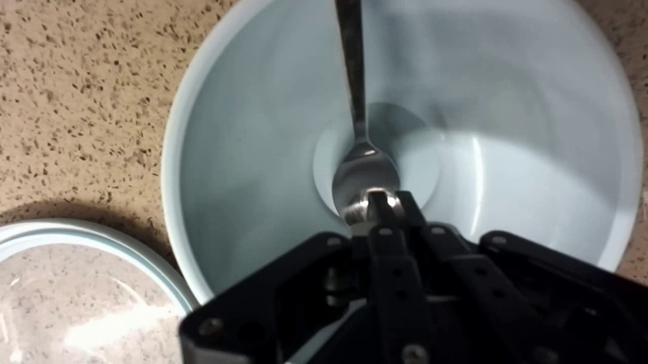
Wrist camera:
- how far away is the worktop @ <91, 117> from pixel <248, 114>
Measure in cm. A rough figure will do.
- Just about 12cm.
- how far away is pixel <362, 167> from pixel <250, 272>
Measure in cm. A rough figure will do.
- Just about 8cm.
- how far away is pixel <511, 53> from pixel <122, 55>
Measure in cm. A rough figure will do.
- Just about 21cm.
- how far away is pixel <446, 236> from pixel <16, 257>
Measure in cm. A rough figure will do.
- Just about 27cm.
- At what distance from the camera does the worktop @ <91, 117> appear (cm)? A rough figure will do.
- Approximately 22cm.
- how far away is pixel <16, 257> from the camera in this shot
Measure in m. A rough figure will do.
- I'd say 0.24m.
